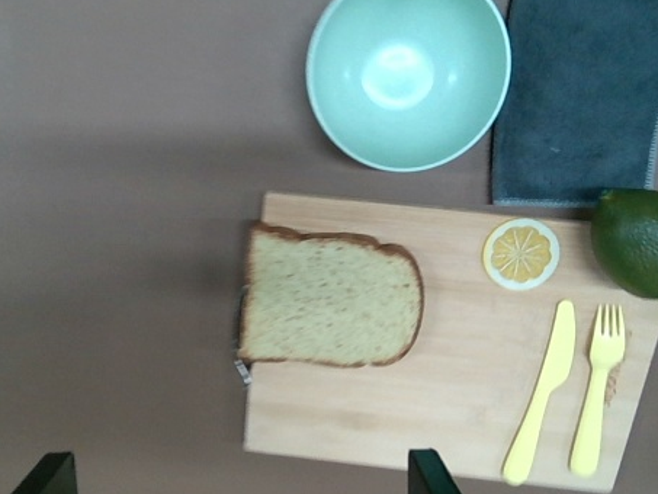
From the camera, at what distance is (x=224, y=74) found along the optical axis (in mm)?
423

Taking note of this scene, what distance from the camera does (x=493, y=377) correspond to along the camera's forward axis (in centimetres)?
48.1

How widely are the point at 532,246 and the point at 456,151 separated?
0.360 ft

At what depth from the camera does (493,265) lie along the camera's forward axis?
1.484 feet

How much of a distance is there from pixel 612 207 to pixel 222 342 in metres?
0.32

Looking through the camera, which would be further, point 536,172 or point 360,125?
point 536,172

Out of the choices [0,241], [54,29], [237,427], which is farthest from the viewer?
[237,427]

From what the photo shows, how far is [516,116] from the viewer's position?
16.89 inches

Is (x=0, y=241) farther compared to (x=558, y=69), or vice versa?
(x=0, y=241)

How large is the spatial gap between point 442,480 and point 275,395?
0.37 m

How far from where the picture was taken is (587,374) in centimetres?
48.0

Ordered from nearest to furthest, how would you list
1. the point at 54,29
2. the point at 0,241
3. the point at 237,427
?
the point at 54,29 → the point at 0,241 → the point at 237,427

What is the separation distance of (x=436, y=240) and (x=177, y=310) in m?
0.22

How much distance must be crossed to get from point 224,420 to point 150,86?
296 mm

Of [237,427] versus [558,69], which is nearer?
[558,69]

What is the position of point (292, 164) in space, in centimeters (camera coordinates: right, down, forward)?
(-2.9, -6.4, 44.4)

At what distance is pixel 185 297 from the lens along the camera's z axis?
1.548ft

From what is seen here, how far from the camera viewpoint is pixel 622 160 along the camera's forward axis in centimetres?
43.6

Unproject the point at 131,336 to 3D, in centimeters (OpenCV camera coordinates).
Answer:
(-17.4, 7.9, 48.1)

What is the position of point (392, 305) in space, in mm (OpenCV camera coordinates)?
(49, 46, 446)

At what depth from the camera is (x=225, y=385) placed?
0.49 metres

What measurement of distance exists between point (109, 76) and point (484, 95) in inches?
10.93

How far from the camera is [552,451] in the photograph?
498 millimetres
